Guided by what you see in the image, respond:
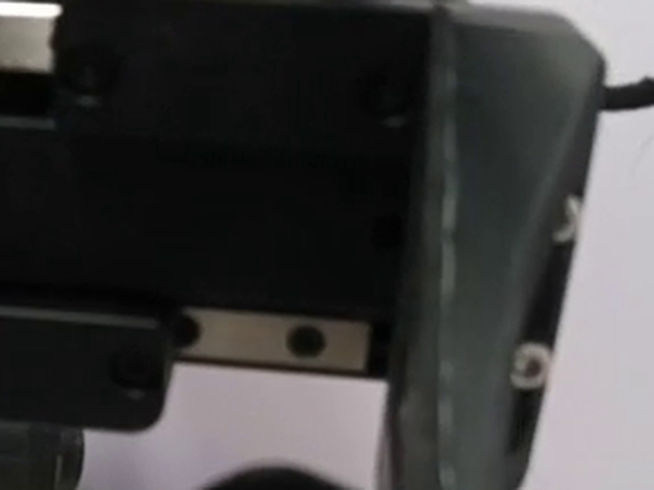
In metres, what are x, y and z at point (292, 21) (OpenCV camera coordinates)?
(-0.004, -0.028, 0.146)

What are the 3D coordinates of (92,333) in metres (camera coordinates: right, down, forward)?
(-0.034, 0.013, 0.166)

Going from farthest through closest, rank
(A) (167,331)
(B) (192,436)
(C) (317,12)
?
1. (B) (192,436)
2. (A) (167,331)
3. (C) (317,12)

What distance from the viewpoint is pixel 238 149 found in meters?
0.159

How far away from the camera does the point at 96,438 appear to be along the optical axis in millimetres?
768

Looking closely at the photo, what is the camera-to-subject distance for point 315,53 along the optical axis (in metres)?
0.148

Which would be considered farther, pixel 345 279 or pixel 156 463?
pixel 156 463

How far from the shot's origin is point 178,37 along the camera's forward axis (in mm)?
147

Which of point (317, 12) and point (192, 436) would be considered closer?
point (317, 12)

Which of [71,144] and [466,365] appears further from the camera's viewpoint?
[71,144]

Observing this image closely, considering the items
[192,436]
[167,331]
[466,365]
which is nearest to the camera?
[466,365]

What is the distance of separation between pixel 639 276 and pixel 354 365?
630 millimetres

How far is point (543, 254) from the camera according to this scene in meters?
0.118

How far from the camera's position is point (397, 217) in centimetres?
16.5

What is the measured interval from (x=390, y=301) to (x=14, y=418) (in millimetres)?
60

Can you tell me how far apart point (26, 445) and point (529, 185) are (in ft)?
1.350

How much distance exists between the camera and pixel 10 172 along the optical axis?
0.160 m

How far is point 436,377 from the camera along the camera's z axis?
10.1 cm

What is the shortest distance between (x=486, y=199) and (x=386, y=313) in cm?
5.8

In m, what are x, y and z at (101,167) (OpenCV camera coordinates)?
(-0.031, -0.011, 0.160)

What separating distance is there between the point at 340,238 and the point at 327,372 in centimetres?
2.7

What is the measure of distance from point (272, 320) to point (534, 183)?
0.223 ft

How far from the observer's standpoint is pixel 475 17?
145mm
